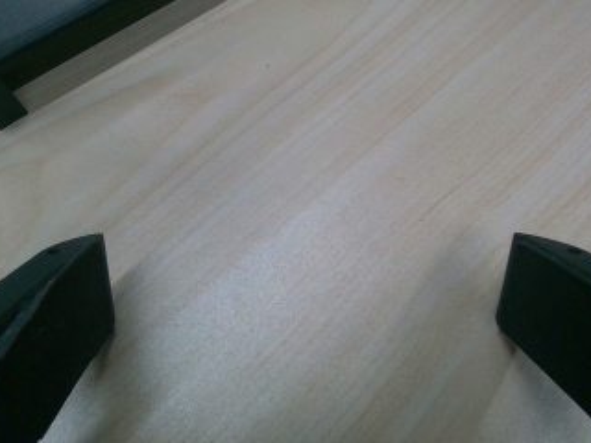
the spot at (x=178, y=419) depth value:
4.1 in
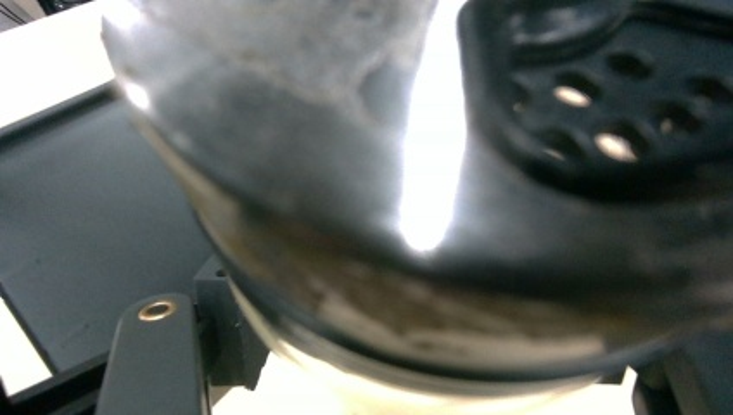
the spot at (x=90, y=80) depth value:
10.7 in
